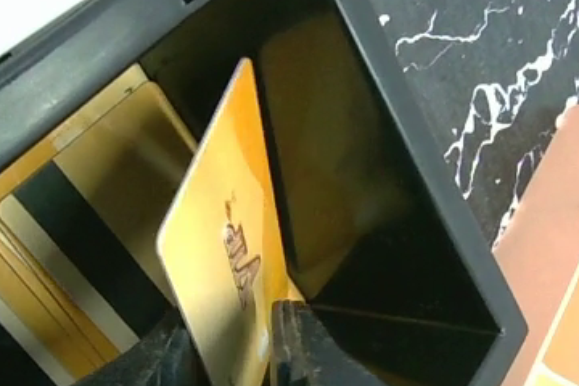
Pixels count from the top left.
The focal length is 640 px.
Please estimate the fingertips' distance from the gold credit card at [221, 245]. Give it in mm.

27 millimetres

